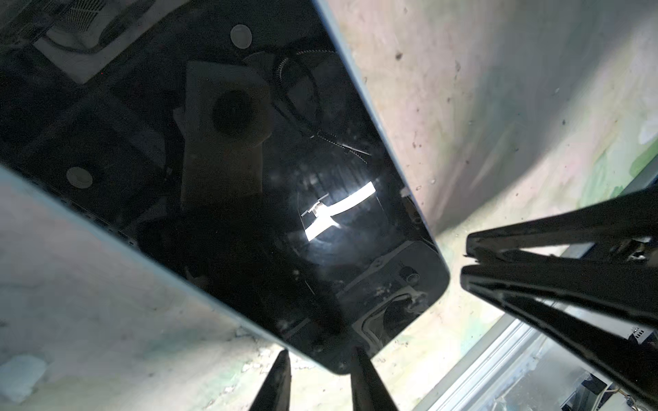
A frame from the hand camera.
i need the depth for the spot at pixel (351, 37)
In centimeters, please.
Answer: 7.0
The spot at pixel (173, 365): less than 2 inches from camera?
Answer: no
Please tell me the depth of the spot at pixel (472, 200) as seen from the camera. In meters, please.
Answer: 0.122
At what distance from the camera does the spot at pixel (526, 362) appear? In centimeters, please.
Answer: 26.2
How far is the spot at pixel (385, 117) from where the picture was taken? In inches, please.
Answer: 3.3
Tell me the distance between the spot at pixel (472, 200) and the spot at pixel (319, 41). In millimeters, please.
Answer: 105
